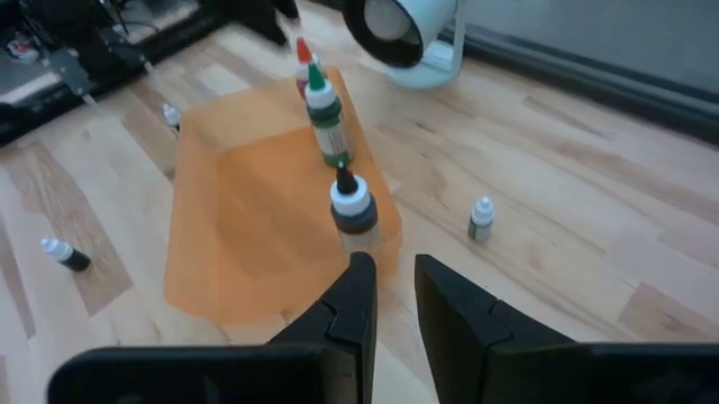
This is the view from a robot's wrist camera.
**Question:** Tell me the distance from the camera to point (490, 70).
(a) 61 in
(b) 19 in
(c) 34 in
(d) 11 in
**Answer:** (b)

**Question:** Tell me the distance from the viewpoint to point (639, 310).
(a) 6 in
(b) 11 in
(c) 3 in
(d) 2 in
**Answer:** (b)

**Question:** What depth does the camera see point (669, 134) at?
(a) 35 in
(b) 15 in
(c) 23 in
**Answer:** (b)

**Question:** which is nearer, point (69, 118) or point (307, 92)
(a) point (69, 118)
(b) point (307, 92)
**Answer:** (b)

**Question:** Depth to point (622, 254), please.
(a) 8 in
(b) 17 in
(c) 12 in
**Answer:** (c)

